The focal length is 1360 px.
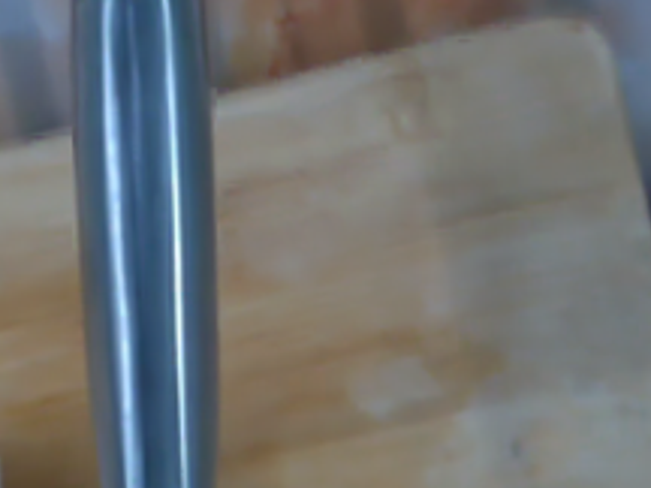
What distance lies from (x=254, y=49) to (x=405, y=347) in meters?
0.075

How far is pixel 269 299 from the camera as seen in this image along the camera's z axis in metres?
0.292

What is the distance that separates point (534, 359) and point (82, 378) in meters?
0.097

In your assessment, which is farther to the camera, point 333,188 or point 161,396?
point 333,188

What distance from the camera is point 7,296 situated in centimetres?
28.9

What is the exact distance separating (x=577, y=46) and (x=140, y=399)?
0.172m

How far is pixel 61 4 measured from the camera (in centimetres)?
30.6

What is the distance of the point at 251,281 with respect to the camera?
0.292 meters

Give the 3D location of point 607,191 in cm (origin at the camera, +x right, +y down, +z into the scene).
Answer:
(5.9, -1.1, 29.7)

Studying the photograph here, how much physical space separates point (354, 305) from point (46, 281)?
0.218ft

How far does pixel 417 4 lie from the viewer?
1.022 ft

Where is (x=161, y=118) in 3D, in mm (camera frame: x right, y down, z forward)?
(-18, -14, 149)

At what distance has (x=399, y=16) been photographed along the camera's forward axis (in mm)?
311

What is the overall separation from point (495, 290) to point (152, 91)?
0.159m

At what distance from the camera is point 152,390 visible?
15.4 centimetres

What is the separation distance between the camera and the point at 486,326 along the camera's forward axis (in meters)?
0.295

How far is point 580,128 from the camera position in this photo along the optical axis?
297 mm

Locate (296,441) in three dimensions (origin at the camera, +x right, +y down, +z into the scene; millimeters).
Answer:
(-6, 42, 292)

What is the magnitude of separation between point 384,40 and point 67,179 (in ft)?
0.254
